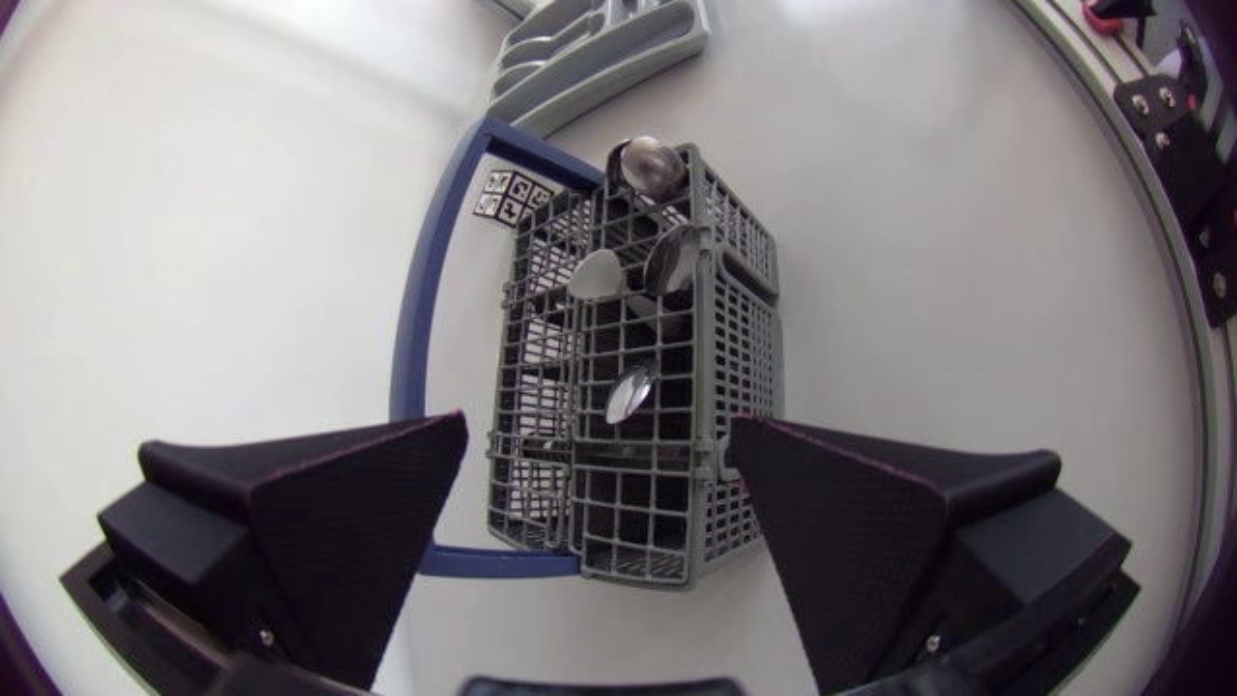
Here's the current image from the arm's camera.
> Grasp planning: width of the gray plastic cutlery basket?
7 inches.
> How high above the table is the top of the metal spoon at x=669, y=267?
6 inches.
